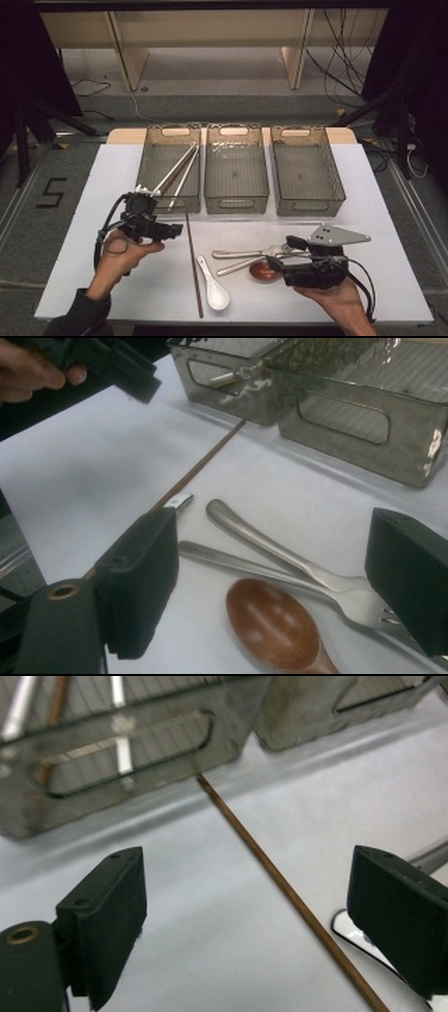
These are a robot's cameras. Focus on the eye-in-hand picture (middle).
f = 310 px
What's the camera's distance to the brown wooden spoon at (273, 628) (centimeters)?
Approximately 16.9 centimeters.

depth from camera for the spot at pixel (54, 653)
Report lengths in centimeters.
Around 5.1 centimeters.

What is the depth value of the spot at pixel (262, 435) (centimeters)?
It's about 32.7 centimeters away.

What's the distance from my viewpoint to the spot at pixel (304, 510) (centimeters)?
The camera is 24.5 centimeters from the spot at pixel (304, 510).

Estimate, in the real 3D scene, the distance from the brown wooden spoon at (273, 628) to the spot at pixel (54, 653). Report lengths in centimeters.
My estimate is 13.8 centimeters.

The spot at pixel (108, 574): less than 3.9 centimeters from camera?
nope

